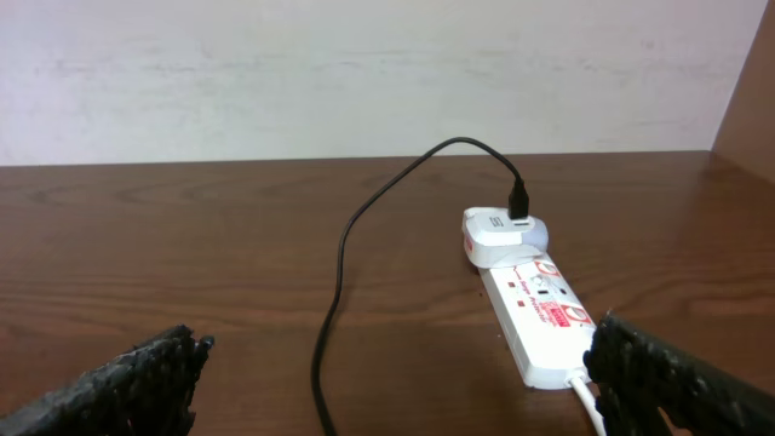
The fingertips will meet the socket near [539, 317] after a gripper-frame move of 0.116 m to the right, 0.121 m down and 0.166 m forward.
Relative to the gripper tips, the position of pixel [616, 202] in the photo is higher.
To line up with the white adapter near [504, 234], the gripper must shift right.
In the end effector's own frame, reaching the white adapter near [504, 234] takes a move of 0.102 m to the right, 0.084 m down and 0.231 m forward.
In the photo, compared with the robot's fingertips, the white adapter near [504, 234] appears higher.
